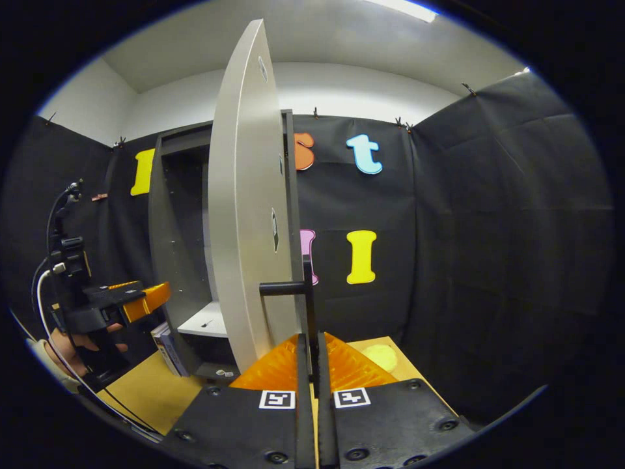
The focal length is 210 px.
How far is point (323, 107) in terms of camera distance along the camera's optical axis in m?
0.809

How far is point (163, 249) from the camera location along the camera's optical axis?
0.320 meters

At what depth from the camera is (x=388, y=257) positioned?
2.380 ft

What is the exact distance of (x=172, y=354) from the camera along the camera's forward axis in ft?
1.053

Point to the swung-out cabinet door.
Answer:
[242, 214]

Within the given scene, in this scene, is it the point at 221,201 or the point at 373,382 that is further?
the point at 221,201

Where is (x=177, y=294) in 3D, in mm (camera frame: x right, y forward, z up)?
(-260, 329, -129)

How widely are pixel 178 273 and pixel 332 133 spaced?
74.6 centimetres

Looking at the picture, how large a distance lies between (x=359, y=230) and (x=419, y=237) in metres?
0.232

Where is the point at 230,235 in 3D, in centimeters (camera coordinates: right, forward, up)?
(-3.7, 9.0, 0.0)

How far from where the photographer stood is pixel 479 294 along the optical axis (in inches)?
16.17

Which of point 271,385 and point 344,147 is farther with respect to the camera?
point 344,147

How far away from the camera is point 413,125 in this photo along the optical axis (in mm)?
821

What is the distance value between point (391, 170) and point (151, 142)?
1138 millimetres

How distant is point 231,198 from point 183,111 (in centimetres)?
120.6

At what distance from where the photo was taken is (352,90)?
2.751ft

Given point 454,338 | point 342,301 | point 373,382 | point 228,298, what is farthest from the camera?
point 342,301

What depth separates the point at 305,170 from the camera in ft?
2.344
